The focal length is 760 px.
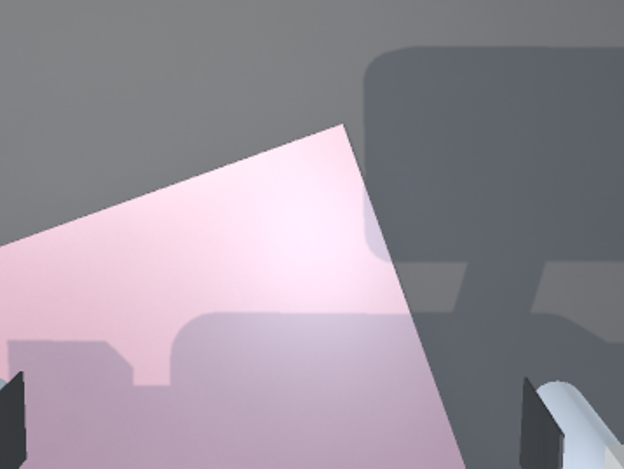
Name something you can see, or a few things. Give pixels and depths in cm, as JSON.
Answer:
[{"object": "tile", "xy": [213, 379], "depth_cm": 17.7}]

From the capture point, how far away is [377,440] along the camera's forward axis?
180 mm

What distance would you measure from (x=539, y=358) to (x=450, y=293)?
0.026 m

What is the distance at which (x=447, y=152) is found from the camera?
0.552 ft

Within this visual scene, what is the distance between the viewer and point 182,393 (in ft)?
0.584

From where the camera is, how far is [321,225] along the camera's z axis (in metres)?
0.169

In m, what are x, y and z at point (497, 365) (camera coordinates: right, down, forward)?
(0.044, 0.030, 0.179)

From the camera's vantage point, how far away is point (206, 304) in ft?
0.569

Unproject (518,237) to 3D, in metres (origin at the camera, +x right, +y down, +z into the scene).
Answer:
(0.047, 0.001, 0.172)

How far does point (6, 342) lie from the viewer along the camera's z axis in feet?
0.577

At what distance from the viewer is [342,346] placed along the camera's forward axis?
6.90 inches

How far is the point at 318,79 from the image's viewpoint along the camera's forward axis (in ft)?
0.541
